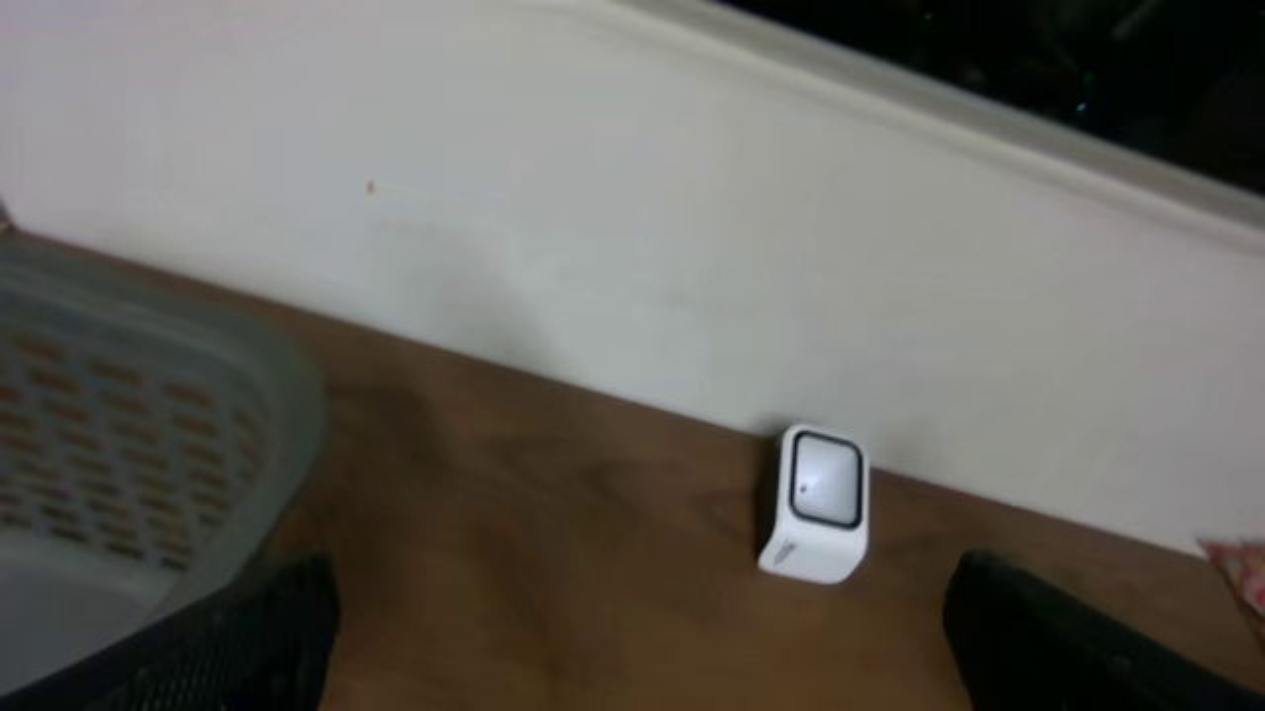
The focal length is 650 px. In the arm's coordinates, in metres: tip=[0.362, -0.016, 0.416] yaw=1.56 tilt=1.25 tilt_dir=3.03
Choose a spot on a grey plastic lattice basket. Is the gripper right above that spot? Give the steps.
Grey plastic lattice basket: pixel (165, 403)
Going straight down, the gripper lands: below the picture
Gap right in the picture ≈ -0.180 m
Gap up in the picture ≈ 0.160 m
Picture right, in the arm's axes = (cos(yaw), sin(yaw)) = (cos(1.56), sin(1.56)) = (0.011, 1.000)
Picture up, in the arm's axes = (-sin(yaw), cos(yaw)) = (-1.000, 0.011)
Move = gap right × picture right + gap up × picture up = -0.180 × (0.011, 1.000) + 0.160 × (-1.000, 0.011) = (-0.162, -0.178) m
Goal = tip + move = (0.362, -0.016) + (-0.162, -0.178) = (0.200, -0.194) m
Length of the move = √((-0.162)² + (-0.178)²) = 0.241 m
Lined up (within 0.02 m)? 0.241 ≥ 0.02, so no
